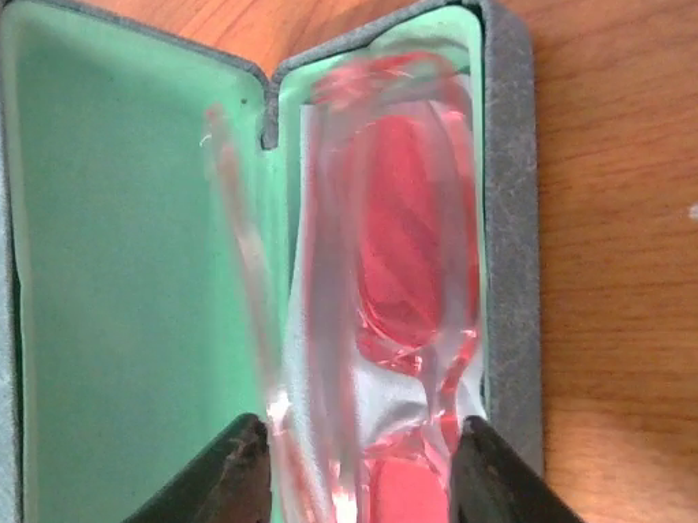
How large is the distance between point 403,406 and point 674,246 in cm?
5.9

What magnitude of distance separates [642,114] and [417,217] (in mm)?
45

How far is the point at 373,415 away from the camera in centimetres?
11.6

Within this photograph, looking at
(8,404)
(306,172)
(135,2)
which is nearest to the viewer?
(8,404)

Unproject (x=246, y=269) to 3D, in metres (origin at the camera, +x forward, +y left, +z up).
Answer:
(0.139, 0.027, -0.002)

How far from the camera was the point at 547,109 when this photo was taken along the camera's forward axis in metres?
0.10

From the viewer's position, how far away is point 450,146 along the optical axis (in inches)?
4.16

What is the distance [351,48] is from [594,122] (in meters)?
0.05

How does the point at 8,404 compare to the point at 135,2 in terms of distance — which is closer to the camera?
the point at 8,404

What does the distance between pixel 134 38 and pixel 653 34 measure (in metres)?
0.10

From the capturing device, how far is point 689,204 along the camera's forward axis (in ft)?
0.28

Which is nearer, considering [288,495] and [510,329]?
[510,329]

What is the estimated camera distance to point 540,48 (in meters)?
0.10

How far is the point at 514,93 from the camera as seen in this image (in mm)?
94

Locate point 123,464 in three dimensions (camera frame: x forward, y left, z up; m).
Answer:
(0.116, 0.049, -0.044)

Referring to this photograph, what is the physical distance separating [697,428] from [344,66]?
9.6 centimetres

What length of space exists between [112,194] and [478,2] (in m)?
0.08

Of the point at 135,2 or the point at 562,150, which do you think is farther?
the point at 135,2

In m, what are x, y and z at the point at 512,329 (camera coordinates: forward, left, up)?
(0.096, -0.029, -0.012)

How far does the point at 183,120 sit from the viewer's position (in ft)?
0.42

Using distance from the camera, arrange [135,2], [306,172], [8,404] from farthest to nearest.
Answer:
[135,2]
[306,172]
[8,404]

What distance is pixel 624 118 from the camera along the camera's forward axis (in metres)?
0.09

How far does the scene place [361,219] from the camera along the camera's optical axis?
118 millimetres
